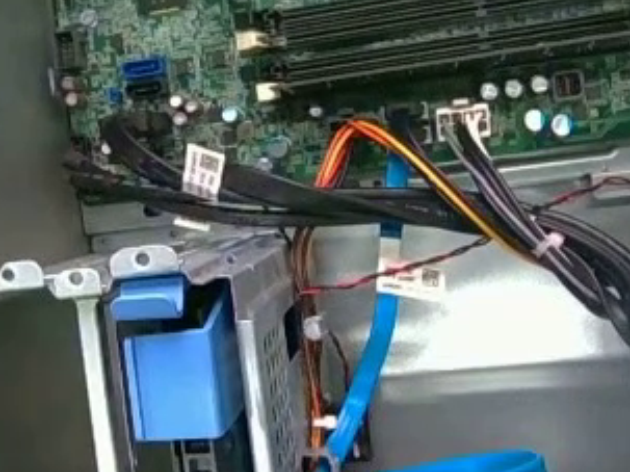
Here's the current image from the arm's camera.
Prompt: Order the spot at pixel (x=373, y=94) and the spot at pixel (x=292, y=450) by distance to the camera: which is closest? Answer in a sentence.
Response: The spot at pixel (x=292, y=450) is in front.

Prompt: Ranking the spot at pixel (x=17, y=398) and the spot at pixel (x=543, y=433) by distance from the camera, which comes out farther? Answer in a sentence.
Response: The spot at pixel (x=543, y=433) lies farther out.

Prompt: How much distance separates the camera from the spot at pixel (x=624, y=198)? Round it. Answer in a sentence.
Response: It's about 32cm away.

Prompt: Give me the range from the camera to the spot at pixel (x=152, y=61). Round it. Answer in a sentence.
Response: The depth is 33cm.

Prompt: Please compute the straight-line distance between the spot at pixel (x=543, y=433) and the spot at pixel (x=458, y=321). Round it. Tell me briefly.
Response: About 6cm, straight-line.

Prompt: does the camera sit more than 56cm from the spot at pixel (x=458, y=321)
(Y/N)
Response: N

